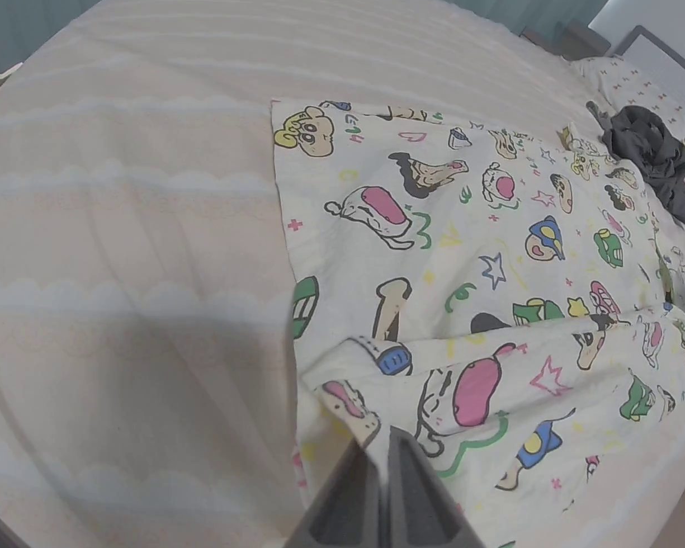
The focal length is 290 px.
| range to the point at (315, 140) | 18.9 centimetres |
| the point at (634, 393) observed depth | 11.2 centimetres |
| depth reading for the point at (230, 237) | 14.2 centimetres |
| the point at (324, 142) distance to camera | 19.1 centimetres |
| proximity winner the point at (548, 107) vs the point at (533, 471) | the point at (533, 471) |
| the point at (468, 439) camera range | 8.7 centimetres |
